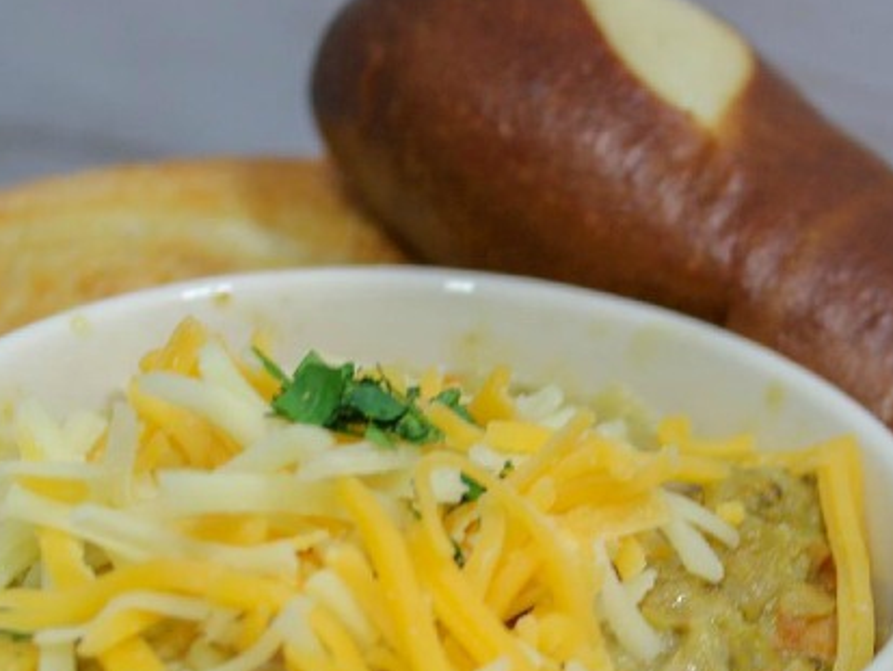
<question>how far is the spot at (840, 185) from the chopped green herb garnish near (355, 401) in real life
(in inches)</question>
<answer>4.2</answer>
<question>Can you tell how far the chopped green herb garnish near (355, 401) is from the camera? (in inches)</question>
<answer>13.7</answer>
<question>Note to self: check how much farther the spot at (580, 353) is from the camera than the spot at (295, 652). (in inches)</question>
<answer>3.3</answer>
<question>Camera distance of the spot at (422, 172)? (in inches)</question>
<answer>17.4</answer>
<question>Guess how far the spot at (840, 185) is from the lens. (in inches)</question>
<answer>16.8</answer>
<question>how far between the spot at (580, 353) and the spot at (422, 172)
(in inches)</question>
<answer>2.3</answer>
